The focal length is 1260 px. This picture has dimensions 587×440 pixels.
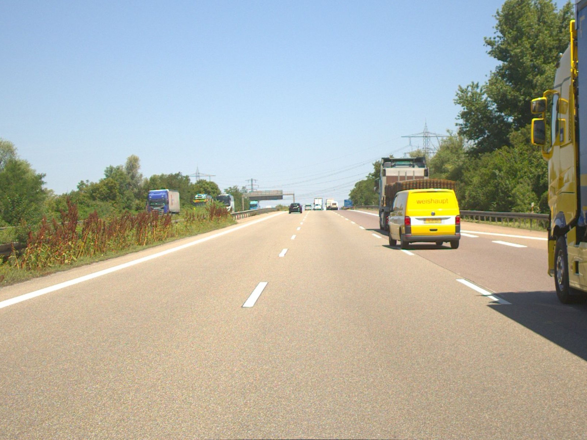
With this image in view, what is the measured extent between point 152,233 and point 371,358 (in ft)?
118

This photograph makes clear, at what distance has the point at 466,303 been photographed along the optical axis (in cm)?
1833

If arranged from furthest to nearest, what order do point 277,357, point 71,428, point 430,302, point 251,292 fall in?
point 251,292
point 430,302
point 277,357
point 71,428

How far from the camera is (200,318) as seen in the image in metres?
16.6

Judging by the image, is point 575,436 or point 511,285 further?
point 511,285

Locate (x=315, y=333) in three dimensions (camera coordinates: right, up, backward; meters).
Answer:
(0.25, -1.29, -14.46)

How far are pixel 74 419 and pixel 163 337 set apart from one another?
211 inches

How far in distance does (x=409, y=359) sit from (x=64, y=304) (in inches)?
339

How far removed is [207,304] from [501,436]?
11.0m

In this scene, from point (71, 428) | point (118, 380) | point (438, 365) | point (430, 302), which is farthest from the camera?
point (430, 302)

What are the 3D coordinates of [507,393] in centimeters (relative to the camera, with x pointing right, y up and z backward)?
(166, -134, -975)

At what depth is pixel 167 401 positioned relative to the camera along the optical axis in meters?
9.60

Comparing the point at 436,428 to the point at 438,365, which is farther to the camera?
the point at 438,365

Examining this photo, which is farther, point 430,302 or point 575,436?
point 430,302

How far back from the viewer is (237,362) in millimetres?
11874

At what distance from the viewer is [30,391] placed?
1030 centimetres

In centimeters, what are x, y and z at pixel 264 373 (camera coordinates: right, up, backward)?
(-26, -135, -1109)

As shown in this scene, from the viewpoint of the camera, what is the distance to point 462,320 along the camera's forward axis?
1556 centimetres

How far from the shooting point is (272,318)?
1635 centimetres

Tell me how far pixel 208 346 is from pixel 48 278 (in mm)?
13271

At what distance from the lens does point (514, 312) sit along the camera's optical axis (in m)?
16.7

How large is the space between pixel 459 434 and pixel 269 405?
68.4 inches

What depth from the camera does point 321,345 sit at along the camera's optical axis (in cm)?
1316
